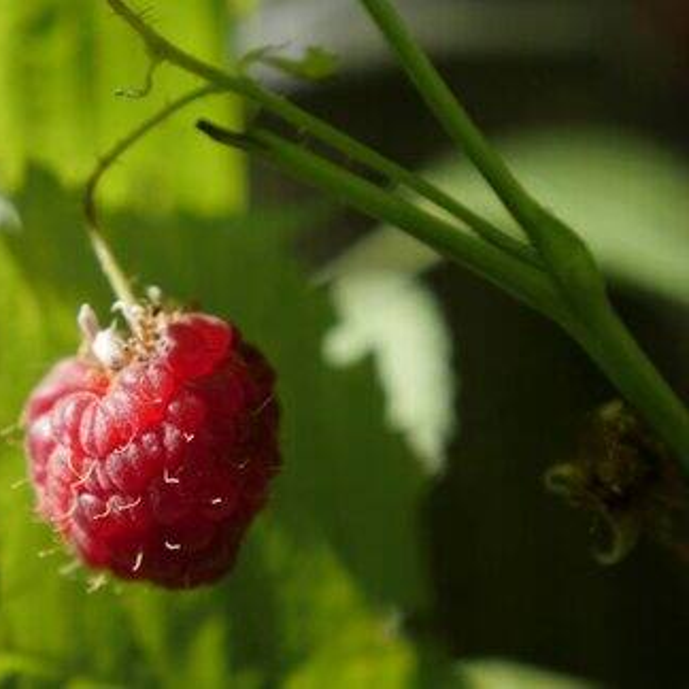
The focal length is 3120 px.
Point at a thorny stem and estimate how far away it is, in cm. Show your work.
Location: (92, 200)
Opposite edges: (128, 324), (149, 73)
Size in pixels = sqrt((149 - 128)^2 + (324 - 73)^2) = 252 px
Physical size ≈ 1.6 cm
Depth = focal length * physical size / size in pixels = 3120 * 1.6 / 252 = 19.8 cm
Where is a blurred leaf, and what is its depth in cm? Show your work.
Location: (398, 354)
Opposite edges: (362, 271), (445, 458)
Size in pixels = sqrt((445 - 362)^2 + (458 - 271)^2) = 205 px
Physical size ≈ 1.9 cm
Depth = focal length * physical size / size in pixels = 3120 * 1.9 / 205 = 28.9 cm
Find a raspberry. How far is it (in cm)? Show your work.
Location: (156, 447)
Opposite edges: (130, 577), (181, 313)
Size in pixels = sqrt((181 - 130)^2 + (577 - 313)^2) = 269 px
Physical size ≈ 1.7 cm
Depth = focal length * physical size / size in pixels = 3120 * 1.7 / 269 = 19.7 cm
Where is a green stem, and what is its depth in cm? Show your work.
Location: (400, 215)
Opposite edges: (205, 122), (562, 309)
Size in pixels = sqrt((562 - 205)^2 + (309 - 122)^2) = 403 px
Physical size ≈ 2.3 cm
Depth = focal length * physical size / size in pixels = 3120 * 2.3 / 403 = 17.8 cm
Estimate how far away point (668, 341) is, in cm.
32.4
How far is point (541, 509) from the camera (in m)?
0.301
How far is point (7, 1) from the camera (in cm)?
22.7
